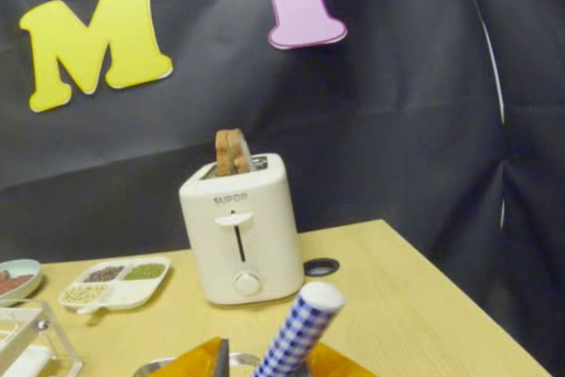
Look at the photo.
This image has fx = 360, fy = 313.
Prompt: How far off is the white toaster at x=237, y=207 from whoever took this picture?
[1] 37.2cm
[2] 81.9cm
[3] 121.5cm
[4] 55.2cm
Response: 1

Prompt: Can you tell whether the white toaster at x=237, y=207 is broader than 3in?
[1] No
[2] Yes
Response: 2

